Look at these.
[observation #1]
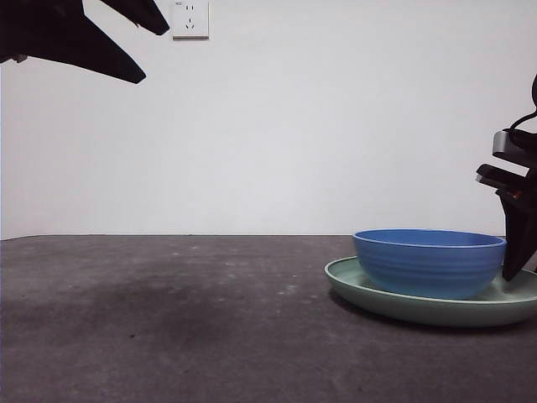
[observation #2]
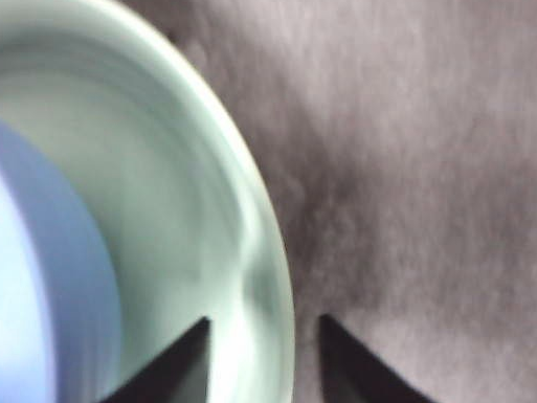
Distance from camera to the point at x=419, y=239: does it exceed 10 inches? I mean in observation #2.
No

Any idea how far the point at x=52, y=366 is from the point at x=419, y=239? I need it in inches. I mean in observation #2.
3.8 inches

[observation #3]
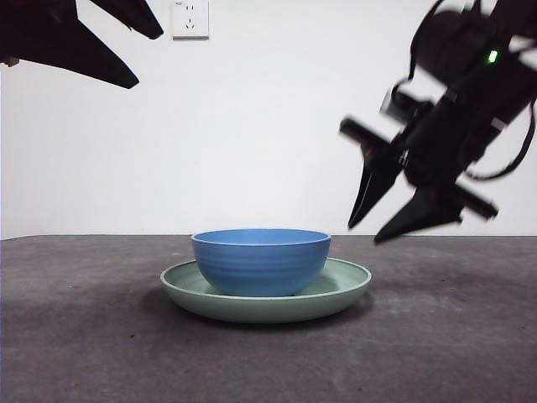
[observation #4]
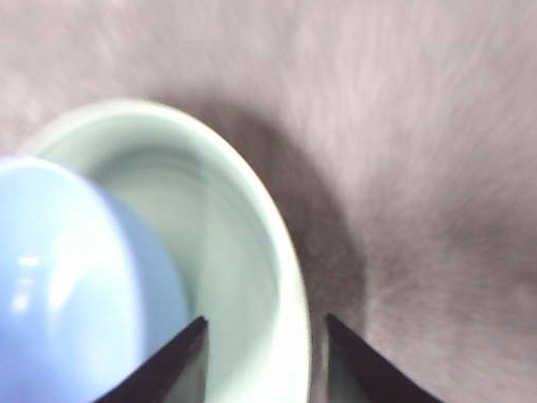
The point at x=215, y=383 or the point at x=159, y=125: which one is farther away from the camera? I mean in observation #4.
The point at x=159, y=125

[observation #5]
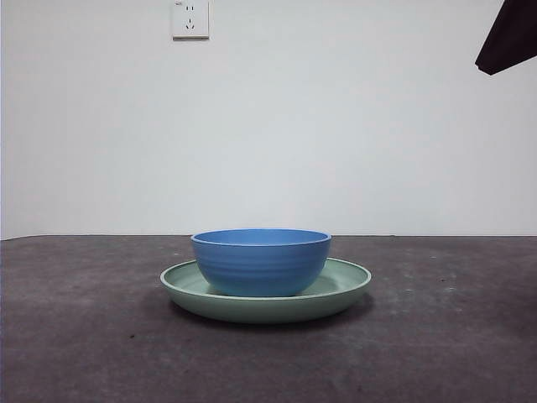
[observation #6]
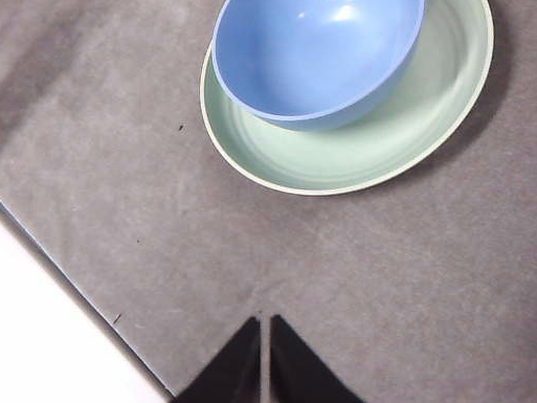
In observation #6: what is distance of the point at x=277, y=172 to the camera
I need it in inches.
13.1 inches

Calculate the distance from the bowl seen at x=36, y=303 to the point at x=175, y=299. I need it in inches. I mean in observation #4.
3.3 inches

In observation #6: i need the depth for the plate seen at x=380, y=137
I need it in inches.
12.5 inches

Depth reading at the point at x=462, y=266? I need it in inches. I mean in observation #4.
6.1 inches

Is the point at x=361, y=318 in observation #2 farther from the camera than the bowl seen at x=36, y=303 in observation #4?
No

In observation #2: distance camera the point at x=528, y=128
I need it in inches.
4.9 inches

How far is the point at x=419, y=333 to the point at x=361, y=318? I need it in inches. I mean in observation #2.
0.6 inches

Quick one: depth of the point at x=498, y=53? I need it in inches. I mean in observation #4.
6.4 inches

